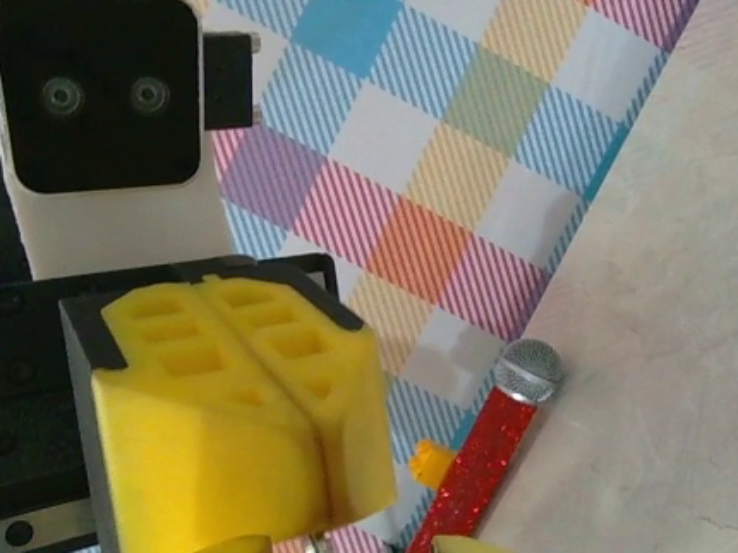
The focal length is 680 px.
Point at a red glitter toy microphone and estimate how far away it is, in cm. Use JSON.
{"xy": [495, 454], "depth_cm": 54.0}
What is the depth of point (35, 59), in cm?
13.7
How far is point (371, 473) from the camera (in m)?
0.104
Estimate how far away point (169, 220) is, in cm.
16.6
